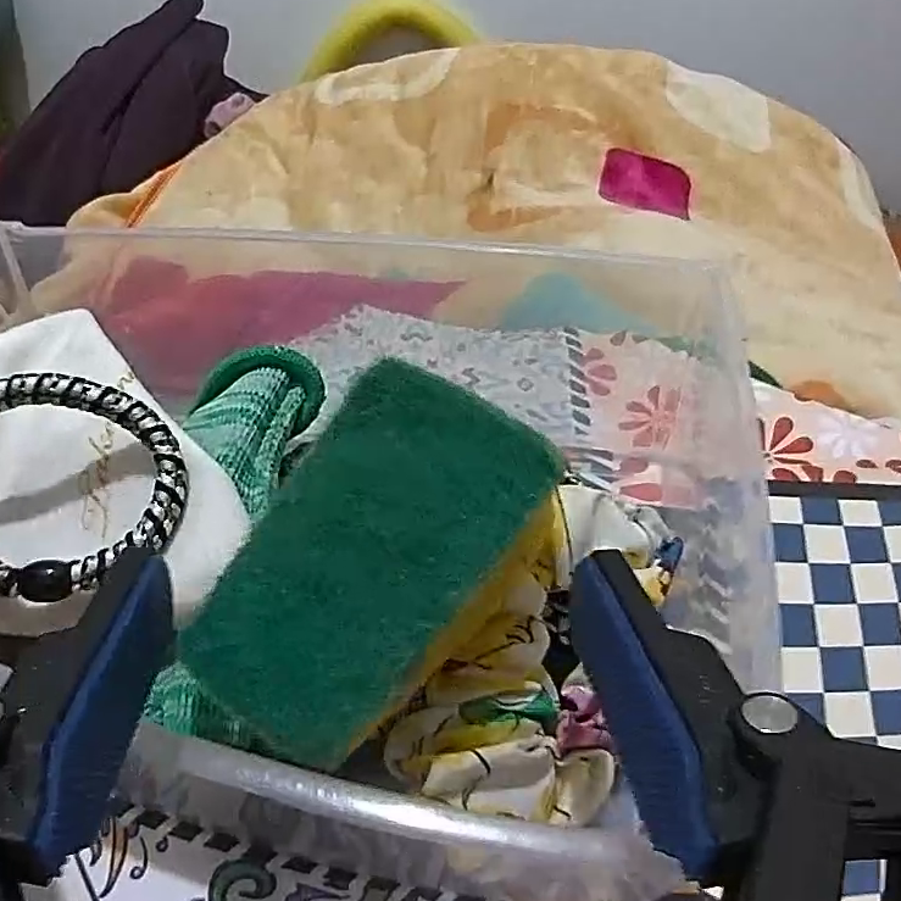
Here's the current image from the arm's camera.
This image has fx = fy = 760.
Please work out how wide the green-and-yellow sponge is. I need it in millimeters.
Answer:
roughly 34 millimetres
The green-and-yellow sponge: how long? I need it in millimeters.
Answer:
roughly 62 millimetres
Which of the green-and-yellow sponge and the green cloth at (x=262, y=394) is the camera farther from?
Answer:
the green cloth
